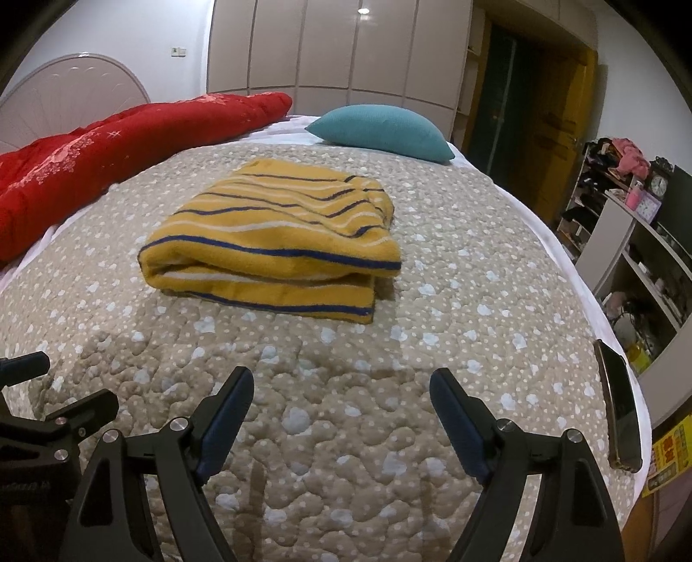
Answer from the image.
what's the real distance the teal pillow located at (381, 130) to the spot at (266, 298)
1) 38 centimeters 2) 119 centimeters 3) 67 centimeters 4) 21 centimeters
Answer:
3)
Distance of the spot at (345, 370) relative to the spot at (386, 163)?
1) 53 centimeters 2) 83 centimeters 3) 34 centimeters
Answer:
1)
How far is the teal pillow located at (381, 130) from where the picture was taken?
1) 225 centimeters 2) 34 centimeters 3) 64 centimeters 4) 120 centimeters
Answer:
3)
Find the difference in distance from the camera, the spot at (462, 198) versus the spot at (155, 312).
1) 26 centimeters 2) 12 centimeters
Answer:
1)
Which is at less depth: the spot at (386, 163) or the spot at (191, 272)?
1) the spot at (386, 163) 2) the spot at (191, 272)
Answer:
2)
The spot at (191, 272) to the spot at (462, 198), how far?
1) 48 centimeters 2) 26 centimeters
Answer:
1)
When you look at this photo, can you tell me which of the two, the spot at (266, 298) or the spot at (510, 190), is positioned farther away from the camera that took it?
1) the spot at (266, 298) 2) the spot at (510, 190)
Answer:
2)
